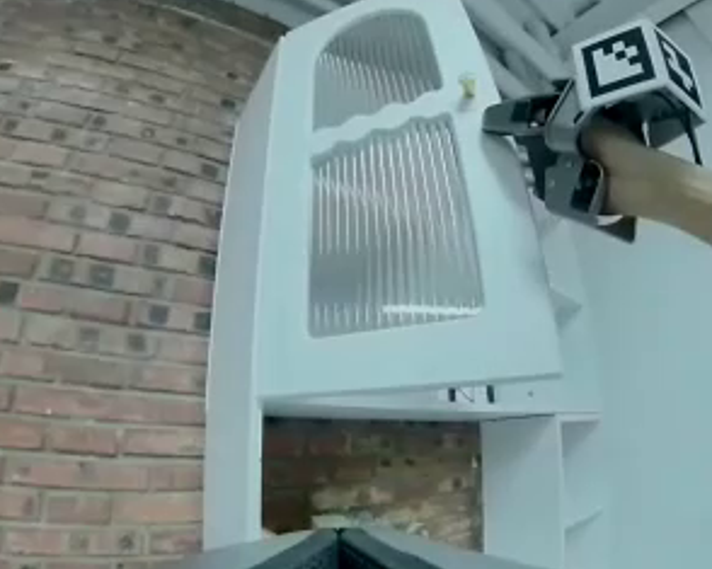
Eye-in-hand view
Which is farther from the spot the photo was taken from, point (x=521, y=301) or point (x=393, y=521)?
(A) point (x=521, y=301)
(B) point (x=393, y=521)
B
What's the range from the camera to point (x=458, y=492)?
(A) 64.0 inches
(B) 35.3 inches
B
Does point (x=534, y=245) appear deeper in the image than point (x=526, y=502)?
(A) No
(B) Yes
A
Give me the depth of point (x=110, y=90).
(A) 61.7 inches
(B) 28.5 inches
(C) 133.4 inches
B
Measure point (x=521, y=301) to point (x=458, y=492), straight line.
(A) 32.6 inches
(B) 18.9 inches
A
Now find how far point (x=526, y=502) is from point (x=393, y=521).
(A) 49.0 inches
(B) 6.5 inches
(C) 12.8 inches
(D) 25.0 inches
C
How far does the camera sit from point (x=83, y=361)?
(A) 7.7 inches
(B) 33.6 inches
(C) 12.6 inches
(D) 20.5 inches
D
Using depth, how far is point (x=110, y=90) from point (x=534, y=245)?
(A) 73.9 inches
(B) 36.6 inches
B
